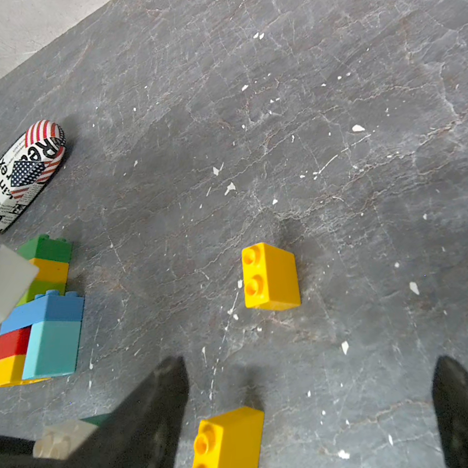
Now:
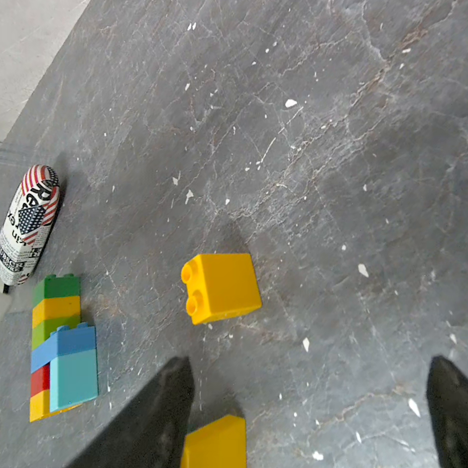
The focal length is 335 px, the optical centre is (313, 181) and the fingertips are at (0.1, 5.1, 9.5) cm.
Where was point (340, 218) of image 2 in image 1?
[396, 238]
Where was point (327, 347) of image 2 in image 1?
[367, 352]
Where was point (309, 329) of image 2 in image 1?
[350, 334]
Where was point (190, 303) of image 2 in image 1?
[247, 287]
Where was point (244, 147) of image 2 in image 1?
[302, 156]
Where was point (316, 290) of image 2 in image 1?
[362, 299]
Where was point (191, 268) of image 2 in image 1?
[254, 253]
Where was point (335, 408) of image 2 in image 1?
[368, 410]
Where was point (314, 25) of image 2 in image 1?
[392, 69]
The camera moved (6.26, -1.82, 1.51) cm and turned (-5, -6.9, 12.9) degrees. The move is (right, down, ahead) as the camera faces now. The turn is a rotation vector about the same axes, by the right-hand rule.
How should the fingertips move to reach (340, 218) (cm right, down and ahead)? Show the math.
Match in image 1: (396, 238)
Lens distortion: small
Without the rotation = (396, 238) rotated by (5, 6.9, -12.9) degrees = (447, 185)
Disparity in x = 447 − 340 = 107 px
Pixels from centre = 447 − 313 = 134 px
Depth = (focal length × move right − pixels from centre × move ahead) ÷ disparity = (335 × 6.26 − 134 × 1.51) ÷ 107 = (2097.1 − 202.34) ÷ 107 = 1894.76 ÷ 107 = 17.7 cm
Right of the camera ≈ 1.4 cm
Down from the camera ≈ 1.8 cm
Offset = (right, down, depth) − fingertips = (1.4, 1.8, 17.7) − (0.1, 5.1, 9.5) = (1.3, -3.3, 8.2) cm
Between the fingers? no
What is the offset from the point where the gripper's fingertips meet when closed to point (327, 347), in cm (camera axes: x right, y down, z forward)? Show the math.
Match in image 1: (367, 352)
Lens distortion: small
Without the rotation = (367, 352) rotated by (5, 6.9, -12.9) degrees = (440, 301)
Disparity in x = 440 − 327 = 113 px
Pixels from centre = 440 − 313 = 127 px
Depth = (focal length × move right − pixels from centre × move ahead) ÷ disparity = (335 × 6.26 − 127 × 1.51) ÷ 113 = (2097.1 − 191.77) ÷ 113 = 1905.33 ÷ 113 = 16.9 cm
Right of the camera ≈ 0.7 cm
Down from the camera ≈ 7.8 cm
Offset = (right, down, depth) − fingertips = (0.7, 7.8, 16.9) − (0.1, 5.1, 9.5) = (0.6, 2.7, 7.4) cm
Between the fingers? no
